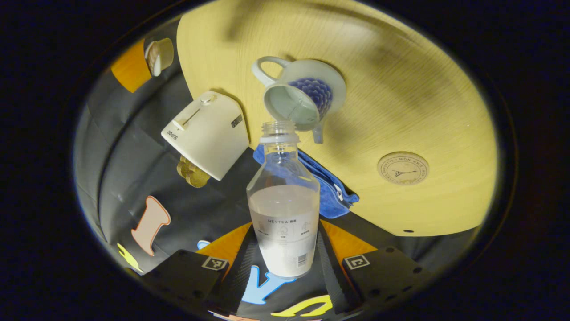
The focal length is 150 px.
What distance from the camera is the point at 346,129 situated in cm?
20.7

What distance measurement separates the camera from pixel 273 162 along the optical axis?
0.342 feet

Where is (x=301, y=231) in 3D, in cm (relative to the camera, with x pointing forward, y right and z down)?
(9.5, 1.2, 5.8)

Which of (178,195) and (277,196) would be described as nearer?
(277,196)

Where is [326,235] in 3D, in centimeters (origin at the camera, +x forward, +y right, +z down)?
(10.2, 3.4, 6.9)

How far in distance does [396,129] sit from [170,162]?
2.017 ft

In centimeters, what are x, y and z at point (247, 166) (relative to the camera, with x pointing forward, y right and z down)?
(45.5, -12.5, 1.1)

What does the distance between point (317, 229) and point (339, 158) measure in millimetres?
205

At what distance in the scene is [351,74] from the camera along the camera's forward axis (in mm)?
123

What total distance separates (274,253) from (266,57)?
21.9cm

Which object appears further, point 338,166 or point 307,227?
point 338,166

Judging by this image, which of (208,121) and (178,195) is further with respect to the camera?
(178,195)

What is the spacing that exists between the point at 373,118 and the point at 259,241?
0.215 metres

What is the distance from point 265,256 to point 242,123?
309 mm

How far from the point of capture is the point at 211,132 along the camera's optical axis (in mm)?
253

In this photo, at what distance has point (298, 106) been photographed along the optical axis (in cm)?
16.1

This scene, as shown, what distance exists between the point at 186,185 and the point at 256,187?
0.413m

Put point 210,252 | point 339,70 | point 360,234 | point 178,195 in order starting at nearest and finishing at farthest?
1. point 210,252
2. point 339,70
3. point 178,195
4. point 360,234

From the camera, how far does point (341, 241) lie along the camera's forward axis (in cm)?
9.0

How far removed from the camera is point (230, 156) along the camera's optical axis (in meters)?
0.341

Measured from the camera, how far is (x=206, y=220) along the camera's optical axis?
35.6cm

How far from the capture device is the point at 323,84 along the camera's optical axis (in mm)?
115

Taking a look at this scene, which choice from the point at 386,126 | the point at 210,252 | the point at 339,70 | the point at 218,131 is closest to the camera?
the point at 210,252
